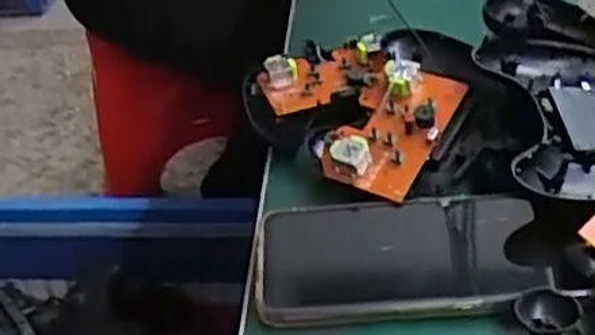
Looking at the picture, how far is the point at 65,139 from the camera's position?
81.58 inches

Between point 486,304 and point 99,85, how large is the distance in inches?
40.22

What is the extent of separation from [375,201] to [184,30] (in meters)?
0.777

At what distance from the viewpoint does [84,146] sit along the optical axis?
207.5cm

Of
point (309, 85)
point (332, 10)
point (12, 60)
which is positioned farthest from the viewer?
point (12, 60)

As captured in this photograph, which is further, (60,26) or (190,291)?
(60,26)

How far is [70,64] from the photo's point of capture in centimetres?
233.7

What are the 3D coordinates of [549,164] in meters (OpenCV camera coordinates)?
(0.132, -0.002, 0.430)

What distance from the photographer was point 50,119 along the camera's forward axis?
2207mm

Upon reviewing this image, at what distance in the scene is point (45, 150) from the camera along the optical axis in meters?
2.003

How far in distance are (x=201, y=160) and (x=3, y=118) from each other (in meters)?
0.680

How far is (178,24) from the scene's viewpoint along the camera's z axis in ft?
3.815

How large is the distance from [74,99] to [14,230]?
117.4 centimetres

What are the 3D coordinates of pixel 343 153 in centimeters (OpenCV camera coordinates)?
(2.6, -0.8, 45.8)

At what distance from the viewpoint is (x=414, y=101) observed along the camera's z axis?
488 mm

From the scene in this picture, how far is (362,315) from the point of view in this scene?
1.300 ft

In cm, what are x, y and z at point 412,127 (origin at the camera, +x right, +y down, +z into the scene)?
(6.6, -2.3, 47.5)

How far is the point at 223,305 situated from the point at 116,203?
19.7cm

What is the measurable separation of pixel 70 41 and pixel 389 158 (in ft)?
8.049

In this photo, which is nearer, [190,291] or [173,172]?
[190,291]

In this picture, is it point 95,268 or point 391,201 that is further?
point 95,268

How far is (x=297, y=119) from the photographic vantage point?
0.517 meters

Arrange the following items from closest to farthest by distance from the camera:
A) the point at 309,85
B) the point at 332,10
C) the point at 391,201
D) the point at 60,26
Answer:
the point at 391,201 < the point at 309,85 < the point at 332,10 < the point at 60,26
